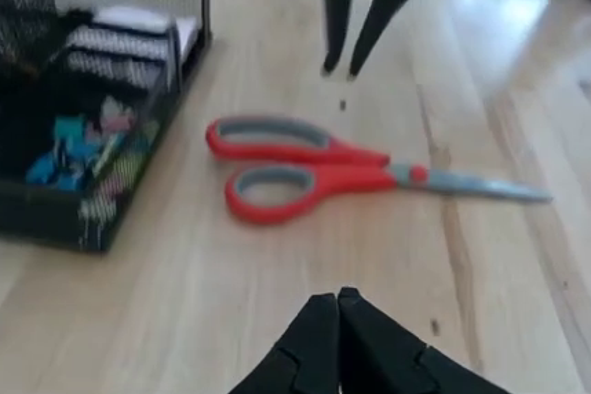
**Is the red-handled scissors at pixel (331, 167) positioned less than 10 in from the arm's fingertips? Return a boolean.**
True

